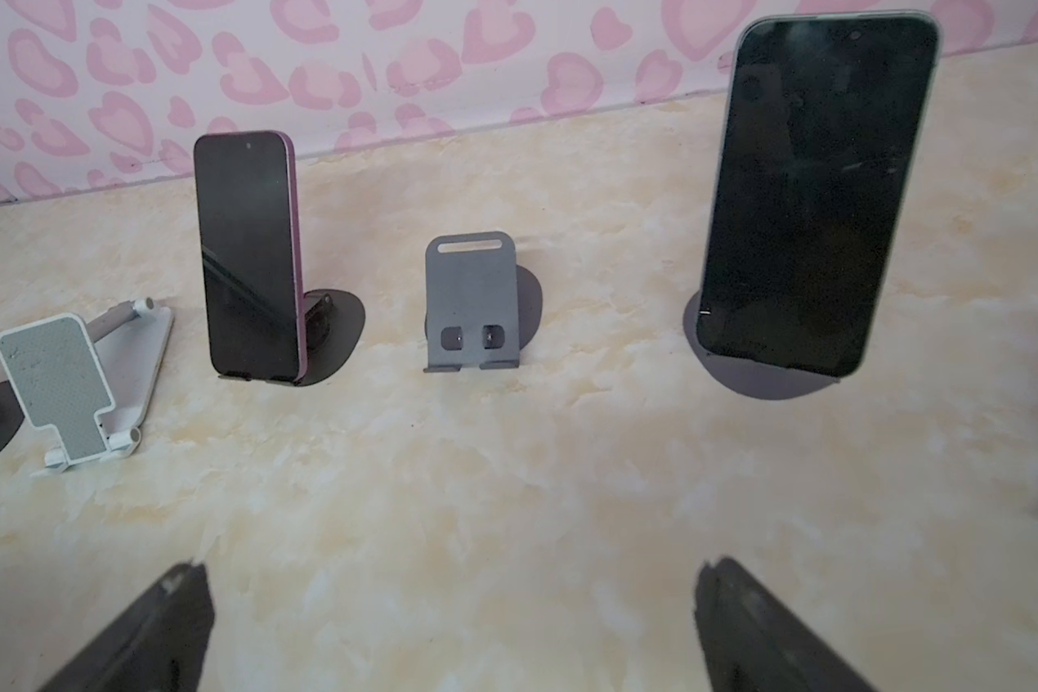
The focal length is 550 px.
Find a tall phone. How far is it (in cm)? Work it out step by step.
Position in the image: (815, 194)
Edges: (768, 398), (844, 15)
Apparent size = √((844 - 768)² + (398 - 15)²) = 390 px
Real size ≈ 17.7 cm
Distance from the camera = focal length · real size / apparent size = 550 · 17.7 / 390 = 25.0 cm
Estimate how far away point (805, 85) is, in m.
0.23
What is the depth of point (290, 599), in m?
0.29
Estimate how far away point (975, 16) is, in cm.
43.5
